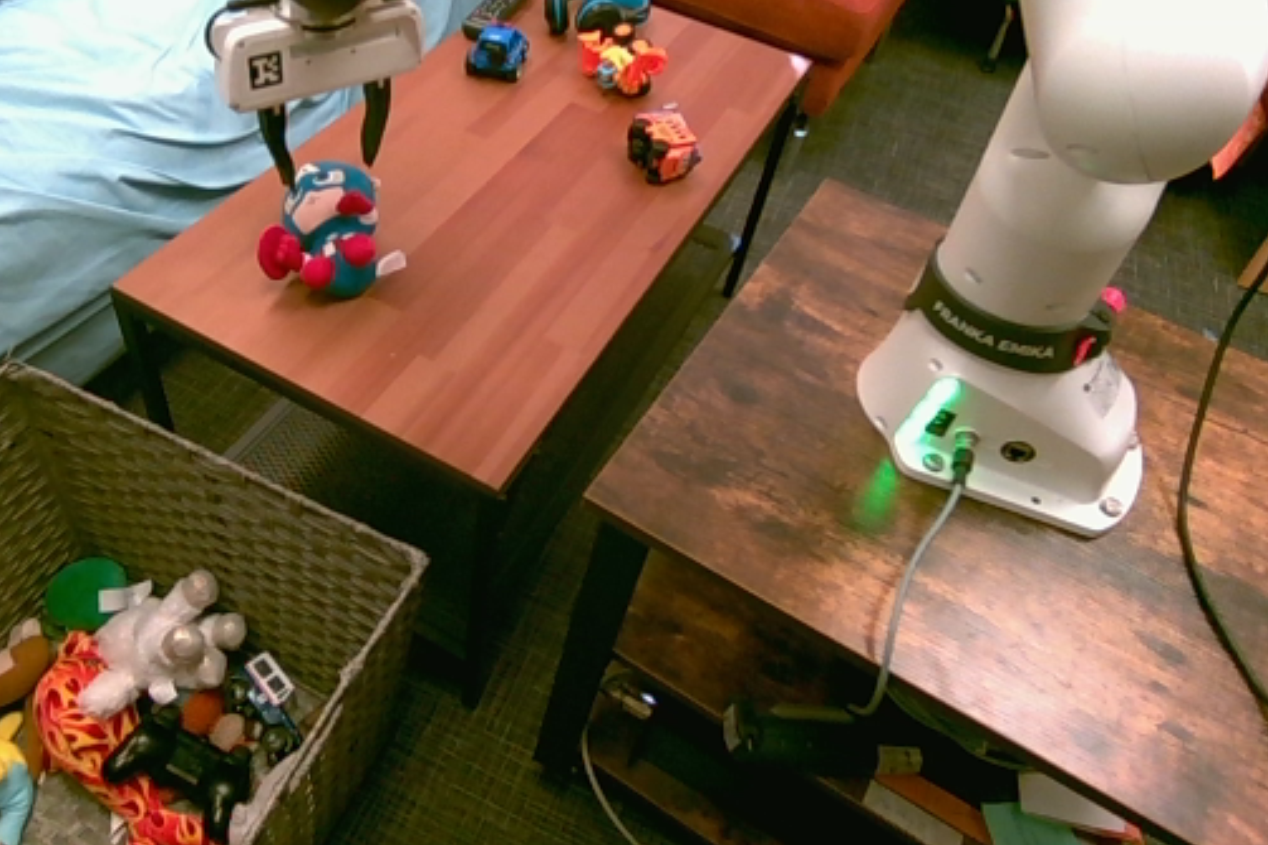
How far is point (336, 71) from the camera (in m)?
0.905
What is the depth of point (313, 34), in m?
0.862
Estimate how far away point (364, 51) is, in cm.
90.9
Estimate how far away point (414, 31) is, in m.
0.923
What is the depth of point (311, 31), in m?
0.861
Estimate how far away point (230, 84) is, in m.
0.854
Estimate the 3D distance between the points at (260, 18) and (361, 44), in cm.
9.6
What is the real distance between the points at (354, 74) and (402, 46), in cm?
5.3
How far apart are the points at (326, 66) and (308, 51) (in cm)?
2.2
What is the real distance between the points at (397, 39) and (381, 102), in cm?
6.6
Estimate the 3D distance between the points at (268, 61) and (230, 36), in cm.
4.0
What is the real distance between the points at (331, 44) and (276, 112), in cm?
7.9
